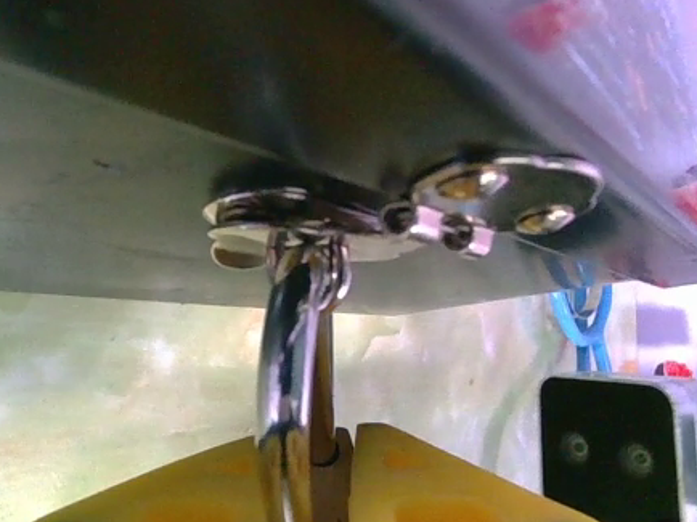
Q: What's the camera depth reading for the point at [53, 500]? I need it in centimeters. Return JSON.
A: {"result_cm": 12.7}
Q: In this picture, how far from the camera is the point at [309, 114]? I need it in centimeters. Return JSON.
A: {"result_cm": 5.7}
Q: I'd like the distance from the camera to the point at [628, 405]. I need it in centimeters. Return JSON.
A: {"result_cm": 18.0}
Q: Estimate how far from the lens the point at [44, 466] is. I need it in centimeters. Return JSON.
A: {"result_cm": 12.5}
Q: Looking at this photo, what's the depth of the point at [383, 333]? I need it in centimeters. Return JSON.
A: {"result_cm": 23.2}
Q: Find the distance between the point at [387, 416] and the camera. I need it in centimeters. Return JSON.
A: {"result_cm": 23.3}
